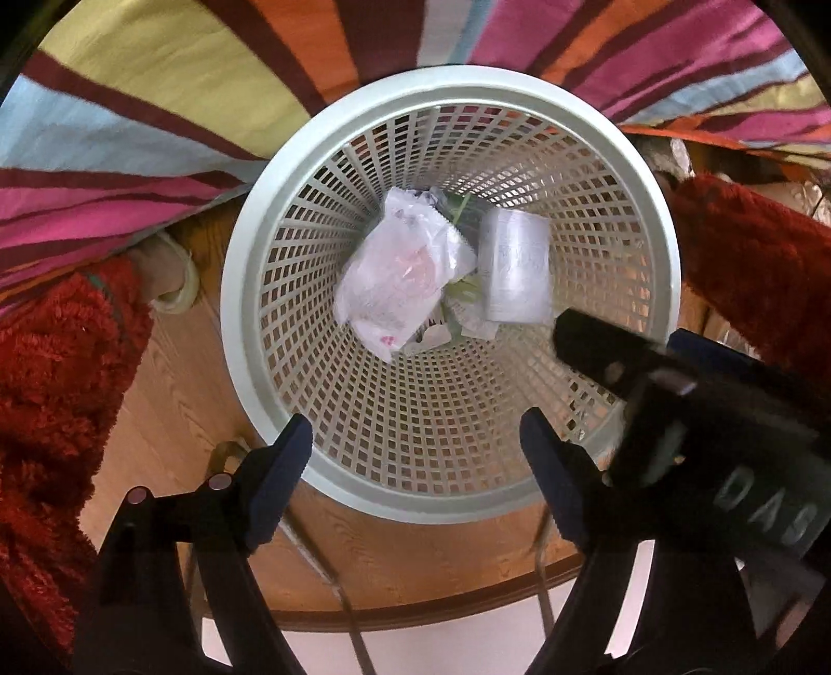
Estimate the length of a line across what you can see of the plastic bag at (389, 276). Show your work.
Real size ≈ 12.0 cm
Opposite edges: (348, 322), (443, 217)
Apparent size = √((443 − 348)² + (322 − 217)²) = 142 px
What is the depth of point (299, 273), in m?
0.175
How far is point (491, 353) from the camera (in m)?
0.310
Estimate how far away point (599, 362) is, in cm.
7.7
